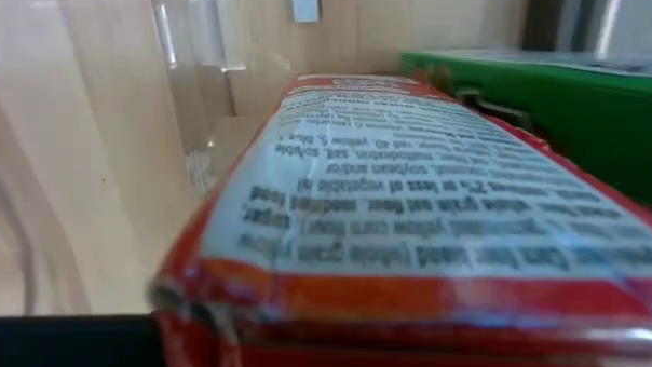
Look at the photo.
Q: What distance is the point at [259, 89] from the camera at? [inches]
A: Looks like 5.8 in.
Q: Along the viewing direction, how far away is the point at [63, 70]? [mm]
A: About 135 mm from the camera.
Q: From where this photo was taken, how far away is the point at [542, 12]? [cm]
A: I'd say 14.8 cm.
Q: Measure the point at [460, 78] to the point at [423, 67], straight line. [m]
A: It's about 0.022 m.
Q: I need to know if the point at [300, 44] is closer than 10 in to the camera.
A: yes
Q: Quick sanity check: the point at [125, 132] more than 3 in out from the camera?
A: yes
